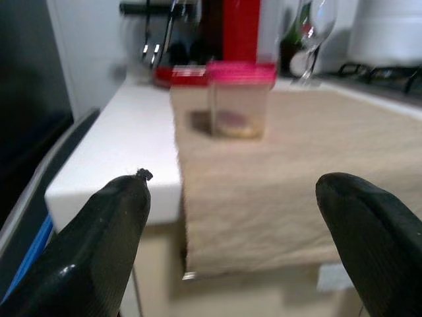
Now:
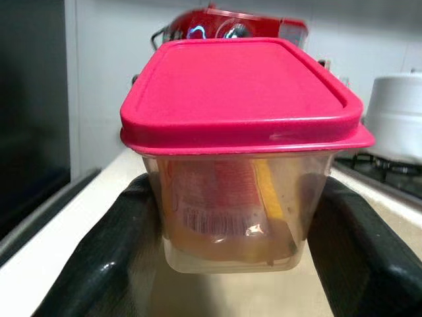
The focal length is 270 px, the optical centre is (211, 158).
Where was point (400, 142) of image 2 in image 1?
[385, 47]
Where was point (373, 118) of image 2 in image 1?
[360, 26]
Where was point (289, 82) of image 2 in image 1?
out of view
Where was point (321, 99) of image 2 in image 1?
out of view
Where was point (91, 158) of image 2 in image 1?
[89, 99]
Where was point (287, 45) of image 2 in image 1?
out of view
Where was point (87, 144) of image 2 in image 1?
[81, 85]
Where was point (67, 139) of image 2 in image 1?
[62, 81]
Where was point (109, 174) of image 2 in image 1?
[116, 104]
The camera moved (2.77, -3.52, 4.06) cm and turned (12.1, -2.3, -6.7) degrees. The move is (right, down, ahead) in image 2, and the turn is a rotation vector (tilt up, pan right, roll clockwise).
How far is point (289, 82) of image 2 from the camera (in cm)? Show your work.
In image 1: out of view, so can't triangulate
Depth by eye ≈ 8.3 cm
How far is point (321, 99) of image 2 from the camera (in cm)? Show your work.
In image 1: out of view, so can't triangulate
Depth by eye ≈ 7.1 cm
